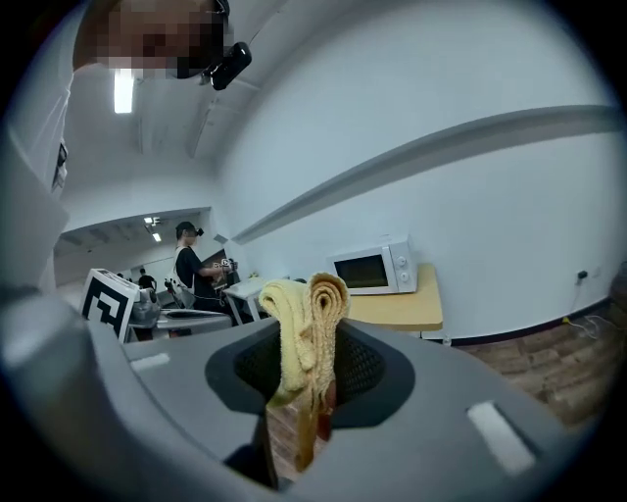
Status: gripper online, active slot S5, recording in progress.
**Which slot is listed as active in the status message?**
Slot S5.

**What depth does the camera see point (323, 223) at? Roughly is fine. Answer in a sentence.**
The depth is 1305 millimeters.

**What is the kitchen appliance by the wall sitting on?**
It is sitting on a table with a light wooden-looking top.

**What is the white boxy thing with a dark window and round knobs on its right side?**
It is a microwave oven.

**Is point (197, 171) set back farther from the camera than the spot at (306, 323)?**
Yes

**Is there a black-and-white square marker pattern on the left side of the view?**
Yes, there is.

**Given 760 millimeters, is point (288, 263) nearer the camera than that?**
No

